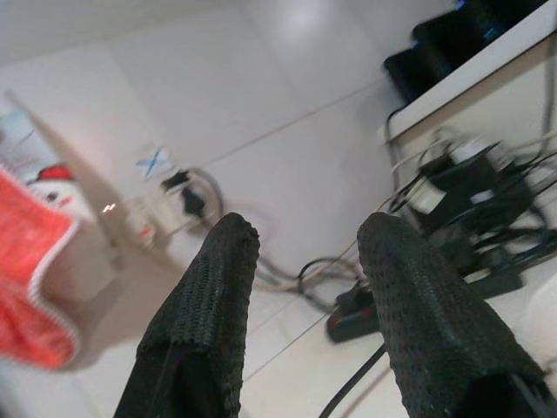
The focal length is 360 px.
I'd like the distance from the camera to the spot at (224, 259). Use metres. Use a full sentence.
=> Seen from the camera, the spot at (224, 259) lies at a depth of 0.075 metres.
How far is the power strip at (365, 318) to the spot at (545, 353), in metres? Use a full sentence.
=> The spot at (545, 353) lies at a distance from the power strip at (365, 318) of about 0.293 metres.
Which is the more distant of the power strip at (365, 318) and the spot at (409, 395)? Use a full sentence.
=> Of the power strip at (365, 318) and the spot at (409, 395), the one sitting further away is the power strip at (365, 318).
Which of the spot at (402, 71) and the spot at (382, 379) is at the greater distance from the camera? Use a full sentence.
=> For the spot at (402, 71) versus the spot at (382, 379), the deeper object is the spot at (402, 71).
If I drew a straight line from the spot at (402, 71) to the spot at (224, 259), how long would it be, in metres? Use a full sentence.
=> The segment joining the spot at (402, 71) and the spot at (224, 259) has a length of 0.805 metres.
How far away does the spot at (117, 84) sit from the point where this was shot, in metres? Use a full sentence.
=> The camera's distance to the spot at (117, 84) comes out to 0.630 metres.
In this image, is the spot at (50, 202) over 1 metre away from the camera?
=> No
